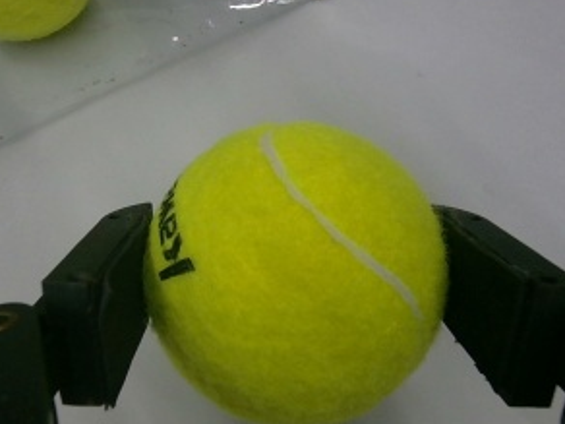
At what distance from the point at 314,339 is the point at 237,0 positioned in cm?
16.0

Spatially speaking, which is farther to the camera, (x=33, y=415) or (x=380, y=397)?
(x=380, y=397)

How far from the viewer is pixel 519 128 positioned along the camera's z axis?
167 millimetres

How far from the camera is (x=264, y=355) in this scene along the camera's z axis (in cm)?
7.0

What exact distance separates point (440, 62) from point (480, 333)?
0.129 meters

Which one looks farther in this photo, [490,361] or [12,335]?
[490,361]

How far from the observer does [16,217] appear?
0.143 m

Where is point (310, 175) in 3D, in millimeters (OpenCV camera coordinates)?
(5, -6, 74)

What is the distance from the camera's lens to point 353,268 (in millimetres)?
70

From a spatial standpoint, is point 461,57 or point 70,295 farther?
point 461,57

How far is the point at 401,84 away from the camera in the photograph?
0.171 m

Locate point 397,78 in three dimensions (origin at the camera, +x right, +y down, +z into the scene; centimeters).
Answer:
(4.6, -5.4, 17.2)

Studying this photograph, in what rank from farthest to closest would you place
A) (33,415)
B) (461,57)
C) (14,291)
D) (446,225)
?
(461,57), (14,291), (446,225), (33,415)

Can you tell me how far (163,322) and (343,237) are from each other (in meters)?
0.038

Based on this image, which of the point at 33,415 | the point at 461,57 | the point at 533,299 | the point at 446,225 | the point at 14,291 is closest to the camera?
the point at 33,415

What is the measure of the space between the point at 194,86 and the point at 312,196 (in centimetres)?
11.2

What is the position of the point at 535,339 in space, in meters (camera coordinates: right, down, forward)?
(0.041, 0.021, 0.072)

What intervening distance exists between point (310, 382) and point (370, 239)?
2.6cm

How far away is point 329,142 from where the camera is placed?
0.080 m

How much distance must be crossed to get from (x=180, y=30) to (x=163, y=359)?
13.0cm

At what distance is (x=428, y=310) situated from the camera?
0.256 feet

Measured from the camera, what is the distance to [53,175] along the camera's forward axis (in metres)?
0.149

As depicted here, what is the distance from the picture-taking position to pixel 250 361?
7.1 cm
